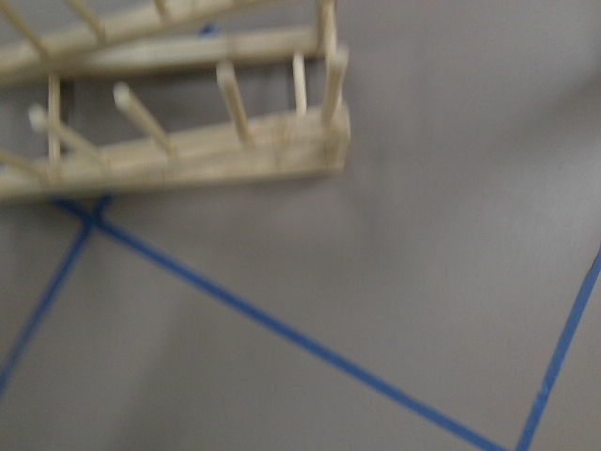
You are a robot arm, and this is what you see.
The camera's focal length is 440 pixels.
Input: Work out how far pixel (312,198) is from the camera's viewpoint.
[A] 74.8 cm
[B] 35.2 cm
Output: B
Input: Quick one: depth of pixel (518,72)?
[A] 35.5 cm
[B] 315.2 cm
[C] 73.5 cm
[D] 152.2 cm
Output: A
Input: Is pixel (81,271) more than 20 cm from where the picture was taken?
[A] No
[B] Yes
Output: B
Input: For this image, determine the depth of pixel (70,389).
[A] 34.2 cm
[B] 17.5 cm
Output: A
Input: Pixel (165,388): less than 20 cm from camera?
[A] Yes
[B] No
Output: B
